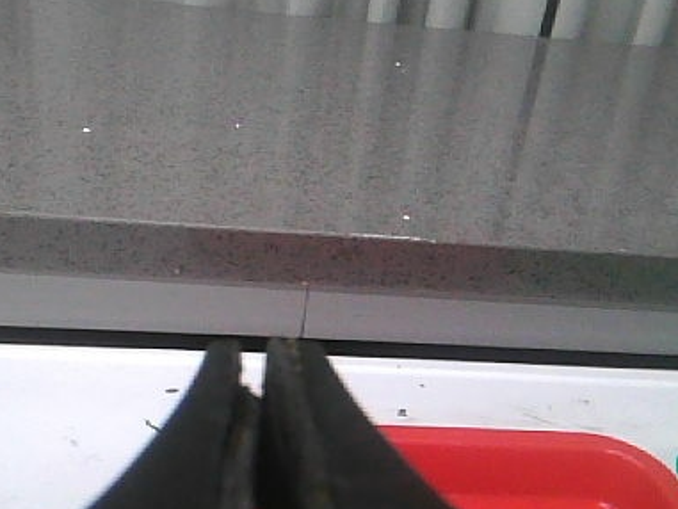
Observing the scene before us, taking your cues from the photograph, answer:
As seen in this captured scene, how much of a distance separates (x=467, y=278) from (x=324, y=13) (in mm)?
601

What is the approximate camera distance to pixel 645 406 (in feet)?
2.035

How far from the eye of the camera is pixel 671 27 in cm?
117.6

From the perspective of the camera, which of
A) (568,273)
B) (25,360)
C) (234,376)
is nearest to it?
(234,376)

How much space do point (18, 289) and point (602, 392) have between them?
1.319 feet

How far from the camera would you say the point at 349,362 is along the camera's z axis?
2.013 feet

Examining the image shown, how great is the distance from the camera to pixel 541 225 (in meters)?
0.629

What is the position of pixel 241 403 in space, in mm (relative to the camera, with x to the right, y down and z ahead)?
(-12, 18, 107)

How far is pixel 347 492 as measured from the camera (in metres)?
0.082

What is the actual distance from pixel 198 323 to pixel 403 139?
0.857 ft

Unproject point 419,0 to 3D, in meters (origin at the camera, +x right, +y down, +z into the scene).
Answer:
(0.101, -0.321, 1.103)

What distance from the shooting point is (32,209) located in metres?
0.539

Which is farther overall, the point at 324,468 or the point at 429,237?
the point at 429,237

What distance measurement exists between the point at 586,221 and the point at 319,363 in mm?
565

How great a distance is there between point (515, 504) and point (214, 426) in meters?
0.444

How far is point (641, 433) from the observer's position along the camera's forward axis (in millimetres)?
592

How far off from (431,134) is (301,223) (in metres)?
0.239

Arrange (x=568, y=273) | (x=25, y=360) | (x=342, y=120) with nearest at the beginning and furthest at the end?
(x=25, y=360) < (x=568, y=273) < (x=342, y=120)

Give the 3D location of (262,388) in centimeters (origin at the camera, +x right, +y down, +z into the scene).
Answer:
(-1.1, 1.8, 12.0)

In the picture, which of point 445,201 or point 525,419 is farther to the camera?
point 445,201

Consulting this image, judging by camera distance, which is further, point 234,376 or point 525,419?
point 525,419

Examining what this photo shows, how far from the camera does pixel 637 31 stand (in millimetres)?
1165

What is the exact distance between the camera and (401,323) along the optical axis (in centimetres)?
61.2
